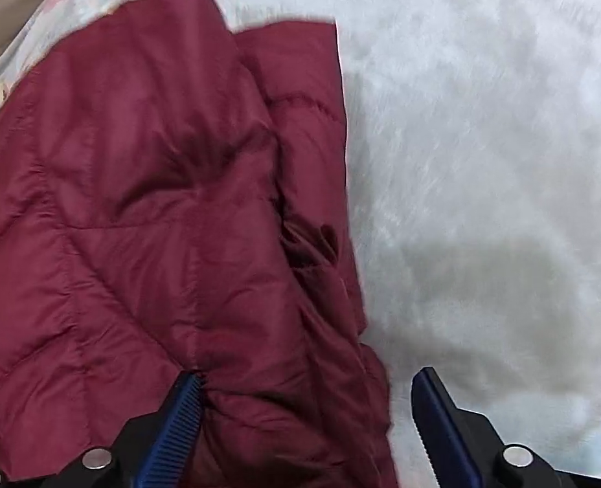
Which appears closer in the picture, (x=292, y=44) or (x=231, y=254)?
(x=231, y=254)

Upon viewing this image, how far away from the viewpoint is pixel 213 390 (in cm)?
11.2

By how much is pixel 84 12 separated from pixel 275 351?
494mm

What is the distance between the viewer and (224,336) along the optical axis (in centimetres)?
11.6

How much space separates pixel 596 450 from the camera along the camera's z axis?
0.315 ft

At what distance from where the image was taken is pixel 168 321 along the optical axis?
125mm

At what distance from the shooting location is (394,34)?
202mm

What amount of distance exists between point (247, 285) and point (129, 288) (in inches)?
1.77

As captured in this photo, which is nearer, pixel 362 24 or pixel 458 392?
pixel 458 392

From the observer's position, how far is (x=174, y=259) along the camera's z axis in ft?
0.422

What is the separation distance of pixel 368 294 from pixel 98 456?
0.117m

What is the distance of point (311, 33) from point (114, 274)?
12.5 cm

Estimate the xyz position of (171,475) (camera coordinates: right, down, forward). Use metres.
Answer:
(-0.030, 0.053, 0.078)

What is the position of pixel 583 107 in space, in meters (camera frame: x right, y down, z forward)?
(0.126, -0.065, 0.140)

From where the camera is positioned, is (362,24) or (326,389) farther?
(362,24)

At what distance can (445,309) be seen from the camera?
0.143 metres

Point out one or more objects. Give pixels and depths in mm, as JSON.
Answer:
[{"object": "blanket", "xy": [565, 135], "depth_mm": 141}, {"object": "jacket", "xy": [150, 258], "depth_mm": 129}]

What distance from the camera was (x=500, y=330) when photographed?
5.15 inches
